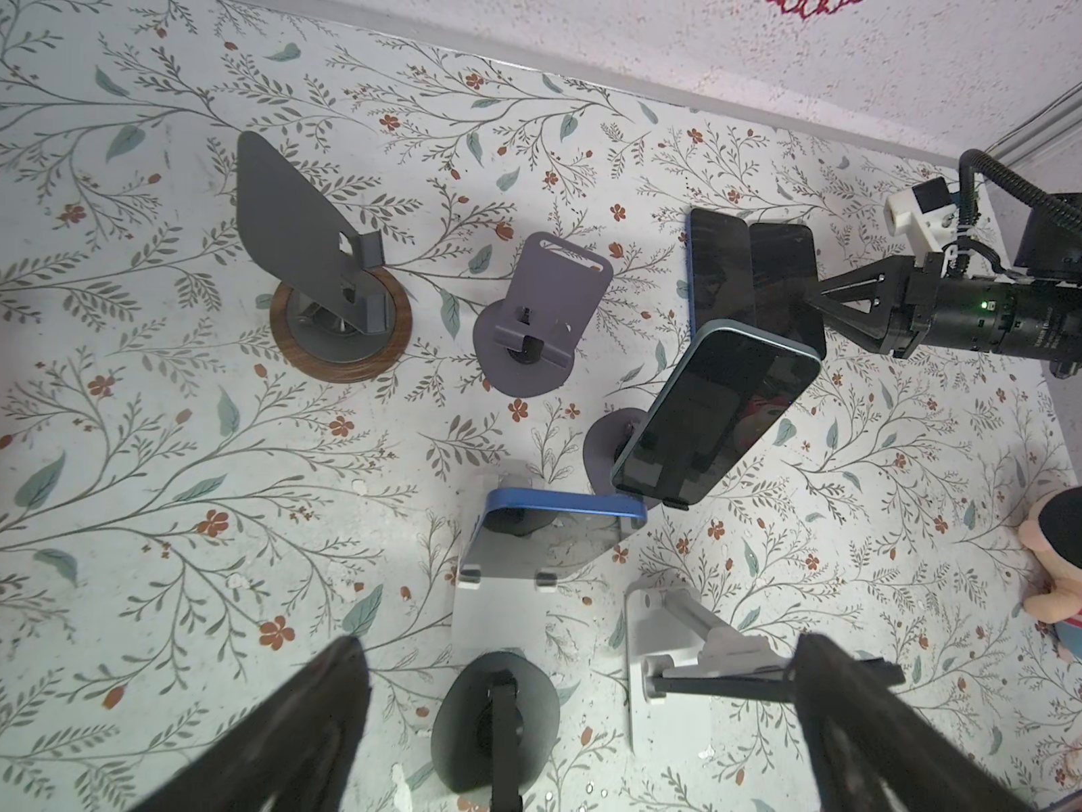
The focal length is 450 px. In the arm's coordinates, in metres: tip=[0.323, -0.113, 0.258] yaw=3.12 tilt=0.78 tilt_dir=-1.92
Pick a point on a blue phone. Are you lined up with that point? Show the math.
Blue phone: at (559, 506)
Spot straight below the gripper: (479, 578)
Offset right in the picture ≈ 0.016 m
Offset up in the picture ≈ 0.035 m
Picture right, in the arm's axes = (cos(yaw), sin(yaw)) = (cos(3.12), sin(3.12)) = (-1.000, 0.022)
Picture up, in the arm's axes = (-sin(yaw), cos(yaw)) = (-0.022, -1.000)
Move = offset right × picture right + offset up × picture up = 0.016 × (-1.000, 0.022) + 0.035 × (-0.022, -1.000) = (-0.017, -0.035) m
Target = tip + move = (0.323, -0.113) + (-0.017, -0.035) = (0.306, -0.148) m
Length of the move = √((-0.017)² + (-0.035)²) = 0.039 m
Lined up (within 0.02 m)? 0.039 ≥ 0.02, so no
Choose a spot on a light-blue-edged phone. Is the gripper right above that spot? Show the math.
Light-blue-edged phone: at (720, 415)
Spot straight below the gripper: (479, 578)
Offset right in the picture ≈ 0.125 m
Offset up in the picture ≈ 0.088 m
Picture right, in the arm's axes = (cos(yaw), sin(yaw)) = (cos(3.12), sin(3.12)) = (-1.000, 0.022)
Picture up, in the arm's axes = (-sin(yaw), cos(yaw)) = (-0.022, -1.000)
Move = offset right × picture right + offset up × picture up = 0.125 × (-1.000, 0.022) + 0.088 × (-0.022, -1.000) = (-0.127, -0.085) m
Target = tip + move = (0.323, -0.113) + (-0.127, -0.085) = (0.196, -0.198) m
Length of the move = √((-0.127)² + (-0.085)²) = 0.153 m
Lined up (within 0.02 m)? 0.153 ≥ 0.02, so no
